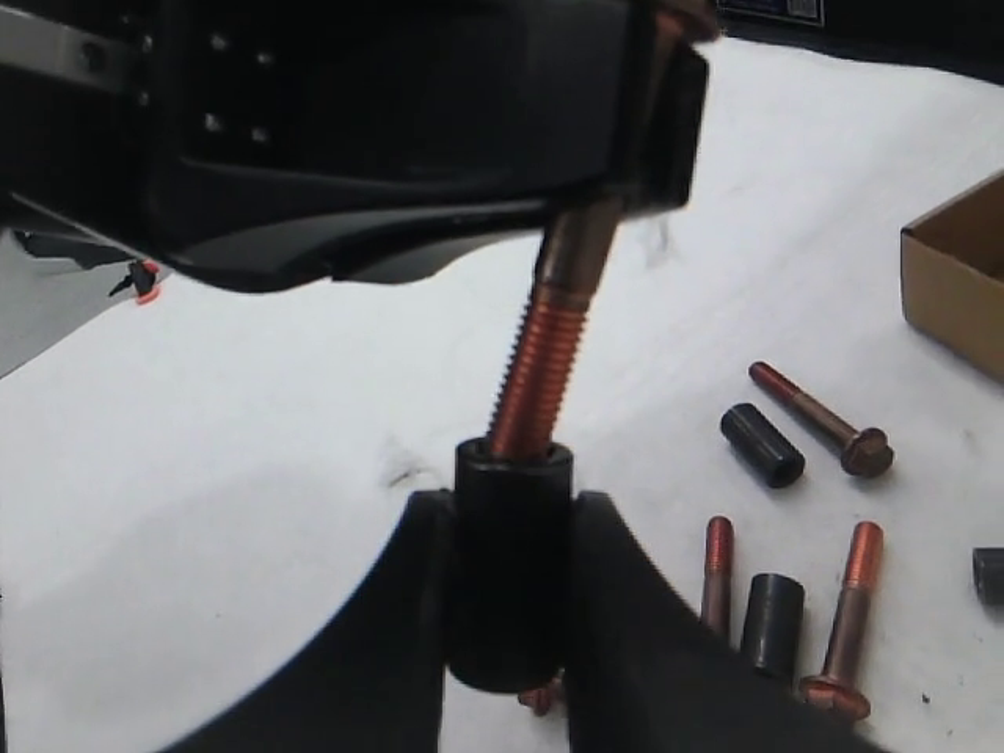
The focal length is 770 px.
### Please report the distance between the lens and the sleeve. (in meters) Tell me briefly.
Relative to the camera, the sleeve sits at a depth of 0.104 m.

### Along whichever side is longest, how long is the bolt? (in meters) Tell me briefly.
In real life, the bolt is about 0.037 m long.

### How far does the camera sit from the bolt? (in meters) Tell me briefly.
From the viewpoint of this photo, the bolt is 0.105 m away.

